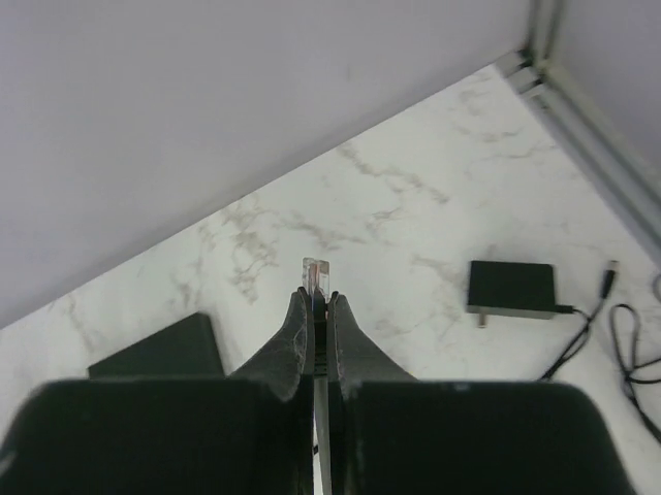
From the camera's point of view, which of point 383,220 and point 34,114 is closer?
point 34,114

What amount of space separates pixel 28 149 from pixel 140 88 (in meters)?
0.116

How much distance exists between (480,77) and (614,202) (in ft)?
0.650

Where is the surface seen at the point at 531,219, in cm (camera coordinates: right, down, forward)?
(19.9, -2.9, 39.3)

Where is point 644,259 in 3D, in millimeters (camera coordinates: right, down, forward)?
(279, 9, 351)

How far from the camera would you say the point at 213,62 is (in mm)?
342

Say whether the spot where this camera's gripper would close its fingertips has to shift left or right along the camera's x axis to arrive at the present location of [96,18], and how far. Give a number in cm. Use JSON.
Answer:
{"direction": "left", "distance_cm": 16.1}

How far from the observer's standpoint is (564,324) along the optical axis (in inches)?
13.94

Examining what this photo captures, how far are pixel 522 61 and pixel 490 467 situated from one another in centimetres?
54.5

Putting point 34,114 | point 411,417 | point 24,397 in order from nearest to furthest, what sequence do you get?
point 411,417, point 34,114, point 24,397

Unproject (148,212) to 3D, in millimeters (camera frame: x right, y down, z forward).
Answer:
(-217, -43, 484)

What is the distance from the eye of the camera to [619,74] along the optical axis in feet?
1.238

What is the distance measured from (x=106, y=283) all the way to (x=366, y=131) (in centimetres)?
39.3

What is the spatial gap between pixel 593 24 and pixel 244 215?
0.415 metres

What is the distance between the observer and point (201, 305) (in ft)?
1.565

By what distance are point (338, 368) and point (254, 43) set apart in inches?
13.10

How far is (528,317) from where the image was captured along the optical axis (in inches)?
14.14

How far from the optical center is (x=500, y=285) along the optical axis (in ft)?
1.157

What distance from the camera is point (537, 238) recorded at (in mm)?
385

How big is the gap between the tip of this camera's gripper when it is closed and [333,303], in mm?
17

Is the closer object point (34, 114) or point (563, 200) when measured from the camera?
point (34, 114)

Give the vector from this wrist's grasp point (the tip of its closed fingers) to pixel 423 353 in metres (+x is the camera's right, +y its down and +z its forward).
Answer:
(0.093, 0.079, 0.234)

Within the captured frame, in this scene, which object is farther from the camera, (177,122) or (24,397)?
(24,397)

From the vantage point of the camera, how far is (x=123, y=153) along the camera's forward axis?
0.392 meters

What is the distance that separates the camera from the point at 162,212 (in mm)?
494

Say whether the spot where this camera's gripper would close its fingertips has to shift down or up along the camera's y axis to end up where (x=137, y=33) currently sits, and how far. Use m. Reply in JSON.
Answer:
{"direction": "up", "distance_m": 0.182}

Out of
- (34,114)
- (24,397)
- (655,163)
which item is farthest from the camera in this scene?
(24,397)
